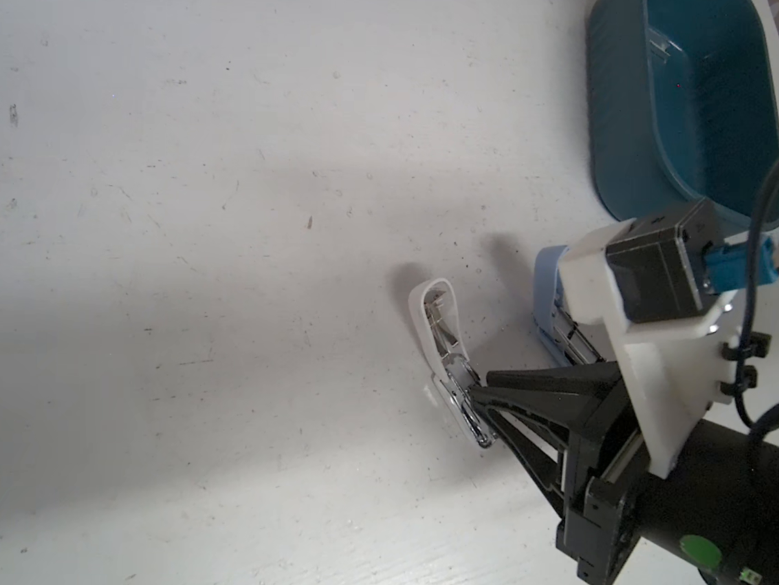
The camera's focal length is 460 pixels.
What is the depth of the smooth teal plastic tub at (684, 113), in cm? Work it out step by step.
Actual size ~ 17.2 cm
Opposite edges: (588, 99), (773, 92)
Size in pixels = sqrt((773 - 588)**2 + (99 - 92)**2) = 185 px
Depth = focal length * actual size / size in pixels = 460 * 17.2 / 185 = 42.8 cm
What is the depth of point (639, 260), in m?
0.160
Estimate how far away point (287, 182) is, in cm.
28.7
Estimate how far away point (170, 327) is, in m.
0.245
